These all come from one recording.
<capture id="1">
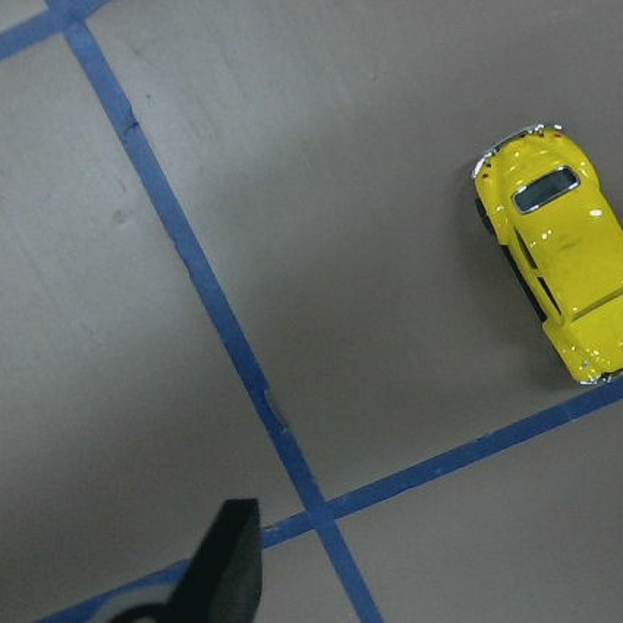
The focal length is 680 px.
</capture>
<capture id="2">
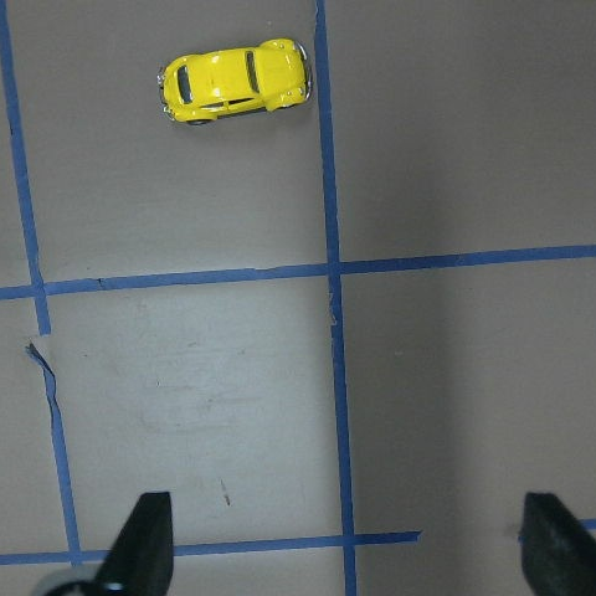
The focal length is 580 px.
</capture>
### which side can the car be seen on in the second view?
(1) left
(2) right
1

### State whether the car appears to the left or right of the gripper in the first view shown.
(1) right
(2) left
1

